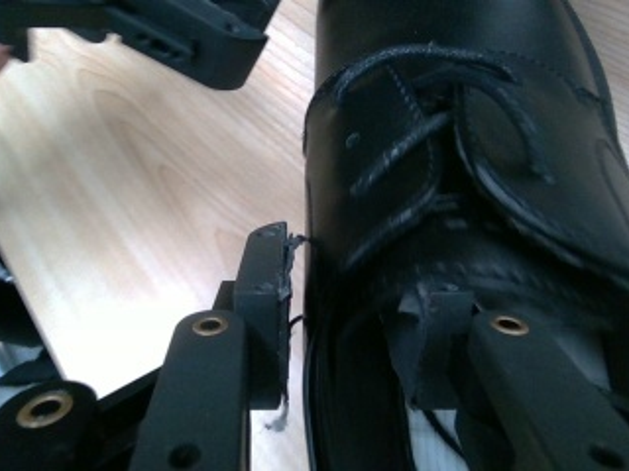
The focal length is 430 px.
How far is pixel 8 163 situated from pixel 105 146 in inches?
3.84

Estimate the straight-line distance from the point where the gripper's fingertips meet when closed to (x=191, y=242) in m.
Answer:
0.13

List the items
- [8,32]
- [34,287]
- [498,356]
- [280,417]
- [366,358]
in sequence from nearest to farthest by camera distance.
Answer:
1. [498,356]
2. [366,358]
3. [8,32]
4. [280,417]
5. [34,287]

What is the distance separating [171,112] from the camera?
25.0 cm

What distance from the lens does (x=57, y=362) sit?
0.24 m

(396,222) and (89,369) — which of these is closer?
(396,222)

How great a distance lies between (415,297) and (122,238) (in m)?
0.21

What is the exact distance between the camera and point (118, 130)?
265mm

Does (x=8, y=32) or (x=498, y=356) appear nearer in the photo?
(x=498, y=356)

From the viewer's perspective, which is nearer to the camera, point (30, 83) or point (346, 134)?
point (346, 134)

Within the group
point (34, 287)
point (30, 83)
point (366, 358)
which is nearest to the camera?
point (366, 358)

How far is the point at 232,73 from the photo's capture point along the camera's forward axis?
132 millimetres

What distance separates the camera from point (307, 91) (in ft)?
0.71

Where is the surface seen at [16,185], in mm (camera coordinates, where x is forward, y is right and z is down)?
(294, -211, -36)

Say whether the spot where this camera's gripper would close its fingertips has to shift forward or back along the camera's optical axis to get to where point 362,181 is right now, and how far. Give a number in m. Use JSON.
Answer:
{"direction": "back", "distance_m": 0.025}

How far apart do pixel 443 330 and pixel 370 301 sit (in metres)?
0.01

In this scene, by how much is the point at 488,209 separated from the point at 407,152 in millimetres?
19

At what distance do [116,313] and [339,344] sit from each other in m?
0.19

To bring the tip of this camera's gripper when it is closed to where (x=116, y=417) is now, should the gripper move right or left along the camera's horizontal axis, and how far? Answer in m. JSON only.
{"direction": "left", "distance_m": 0.034}

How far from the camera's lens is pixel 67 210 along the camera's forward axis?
0.878 feet

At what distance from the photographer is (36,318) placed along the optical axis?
0.26 meters

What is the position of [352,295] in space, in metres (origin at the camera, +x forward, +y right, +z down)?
(0.079, 0.007, 0.011)

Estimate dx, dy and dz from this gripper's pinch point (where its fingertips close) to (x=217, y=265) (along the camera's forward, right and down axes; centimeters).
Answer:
(10.3, -5.4, 0.9)

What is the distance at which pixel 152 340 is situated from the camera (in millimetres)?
221

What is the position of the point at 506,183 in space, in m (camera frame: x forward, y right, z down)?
(0.074, 0.033, -0.009)

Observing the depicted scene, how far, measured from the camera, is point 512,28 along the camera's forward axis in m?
0.10

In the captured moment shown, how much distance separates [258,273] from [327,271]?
0.01 m
